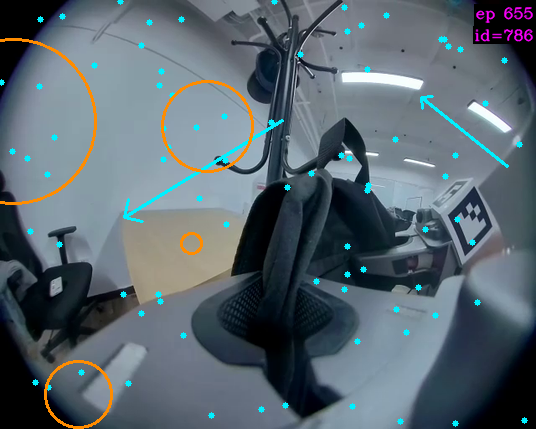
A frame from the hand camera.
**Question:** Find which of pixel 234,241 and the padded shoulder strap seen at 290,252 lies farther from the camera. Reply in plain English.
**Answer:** Between pixel 234,241 and the padded shoulder strap seen at 290,252, the one lying at greater depth is pixel 234,241.

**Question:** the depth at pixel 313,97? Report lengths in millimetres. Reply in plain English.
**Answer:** The z-distance from the camera to pixel 313,97 is 2347 millimeters.

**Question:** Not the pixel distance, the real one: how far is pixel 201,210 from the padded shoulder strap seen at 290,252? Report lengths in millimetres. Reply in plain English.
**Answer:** The 3D distance between pixel 201,210 and the padded shoulder strap seen at 290,252 comes to 1240 millimeters.

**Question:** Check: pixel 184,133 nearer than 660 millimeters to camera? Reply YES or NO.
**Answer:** NO

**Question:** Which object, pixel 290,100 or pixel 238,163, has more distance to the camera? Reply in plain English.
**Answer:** Comparing pixel 290,100 with pixel 238,163, the object at greater depth is pixel 238,163.

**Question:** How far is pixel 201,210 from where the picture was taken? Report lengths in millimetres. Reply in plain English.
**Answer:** The camera sees pixel 201,210 at a depth of 1131 millimeters.

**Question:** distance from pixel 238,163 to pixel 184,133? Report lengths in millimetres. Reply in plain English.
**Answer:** A string stretched from pixel 238,163 to pixel 184,133 would measure 771 millimeters.

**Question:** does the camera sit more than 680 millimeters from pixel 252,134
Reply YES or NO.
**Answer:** YES

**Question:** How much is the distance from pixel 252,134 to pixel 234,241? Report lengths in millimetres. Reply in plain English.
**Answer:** Pixel 252,134 and pixel 234,241 are 1669 millimeters apart.

